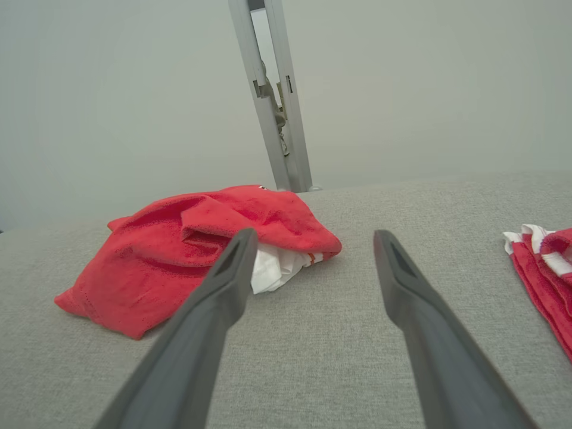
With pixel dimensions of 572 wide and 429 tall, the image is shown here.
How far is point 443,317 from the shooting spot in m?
0.069

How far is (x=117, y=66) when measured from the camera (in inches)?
26.67

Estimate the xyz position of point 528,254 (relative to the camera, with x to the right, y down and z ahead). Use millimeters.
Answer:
(206, 34, 233)

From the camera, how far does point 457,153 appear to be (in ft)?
2.173

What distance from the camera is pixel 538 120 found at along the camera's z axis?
0.599 m

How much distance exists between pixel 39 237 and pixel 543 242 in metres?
0.665

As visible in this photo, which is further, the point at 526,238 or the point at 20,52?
the point at 20,52

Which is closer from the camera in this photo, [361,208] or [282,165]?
[361,208]

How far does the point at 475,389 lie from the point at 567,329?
19.5 centimetres

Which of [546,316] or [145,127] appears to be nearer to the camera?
[546,316]

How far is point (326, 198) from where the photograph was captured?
40.8 cm

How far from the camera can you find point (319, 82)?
0.626 m

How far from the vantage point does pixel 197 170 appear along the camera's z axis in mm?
784

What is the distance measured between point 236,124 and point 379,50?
1.157 ft

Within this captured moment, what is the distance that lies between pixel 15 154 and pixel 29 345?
0.828m

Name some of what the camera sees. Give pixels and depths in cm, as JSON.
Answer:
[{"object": "red garment", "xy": [190, 250], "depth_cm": 24.2}]

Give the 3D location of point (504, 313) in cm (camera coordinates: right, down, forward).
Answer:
(15.8, 7.2, 20.1)

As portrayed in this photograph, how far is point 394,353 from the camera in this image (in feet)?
0.636
